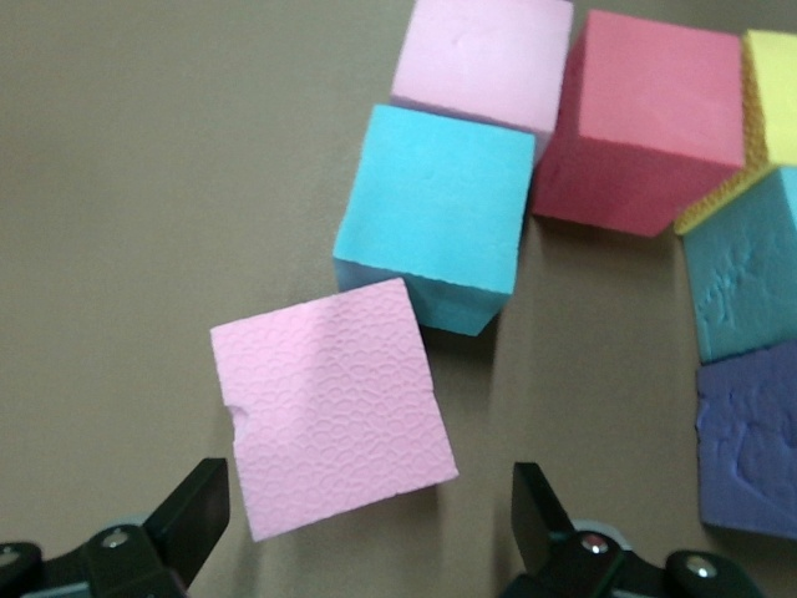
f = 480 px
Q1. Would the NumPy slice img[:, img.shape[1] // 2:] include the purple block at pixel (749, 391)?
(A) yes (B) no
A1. A

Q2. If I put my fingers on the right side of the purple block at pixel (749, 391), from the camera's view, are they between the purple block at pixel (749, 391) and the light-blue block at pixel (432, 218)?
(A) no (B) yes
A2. A

